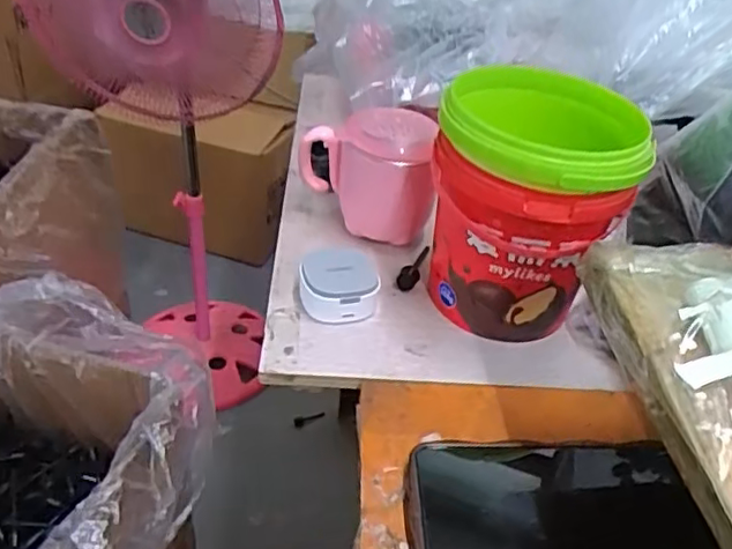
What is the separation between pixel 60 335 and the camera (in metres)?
0.823

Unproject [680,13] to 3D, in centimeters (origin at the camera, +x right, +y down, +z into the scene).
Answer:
(23.3, -19.3, 48.6)

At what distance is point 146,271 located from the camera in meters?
1.632

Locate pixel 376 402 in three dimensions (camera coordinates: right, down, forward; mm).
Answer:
(7, 78, 414)

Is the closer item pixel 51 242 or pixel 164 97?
pixel 164 97

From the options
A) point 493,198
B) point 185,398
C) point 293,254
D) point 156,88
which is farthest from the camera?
point 156,88

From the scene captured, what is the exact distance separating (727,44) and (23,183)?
39.05 inches

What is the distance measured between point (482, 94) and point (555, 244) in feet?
0.395

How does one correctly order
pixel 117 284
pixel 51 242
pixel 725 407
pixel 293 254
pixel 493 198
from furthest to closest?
pixel 117 284 > pixel 51 242 > pixel 293 254 > pixel 493 198 > pixel 725 407

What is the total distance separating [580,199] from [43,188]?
956 mm

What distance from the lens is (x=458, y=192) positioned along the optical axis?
0.425 m

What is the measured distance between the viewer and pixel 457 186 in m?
0.424

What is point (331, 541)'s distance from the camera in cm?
115.6

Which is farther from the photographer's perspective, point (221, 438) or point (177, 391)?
point (221, 438)

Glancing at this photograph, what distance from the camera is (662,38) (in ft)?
1.612

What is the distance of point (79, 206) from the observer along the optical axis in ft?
4.062

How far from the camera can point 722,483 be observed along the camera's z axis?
0.226m

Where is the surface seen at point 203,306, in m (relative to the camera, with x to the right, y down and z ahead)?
(-0.339, 0.068, 1.453)

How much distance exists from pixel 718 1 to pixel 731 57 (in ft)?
0.137

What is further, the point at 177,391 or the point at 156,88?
the point at 156,88

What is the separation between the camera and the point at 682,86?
500 mm

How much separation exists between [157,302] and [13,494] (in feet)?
2.851

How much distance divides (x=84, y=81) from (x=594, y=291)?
971 millimetres
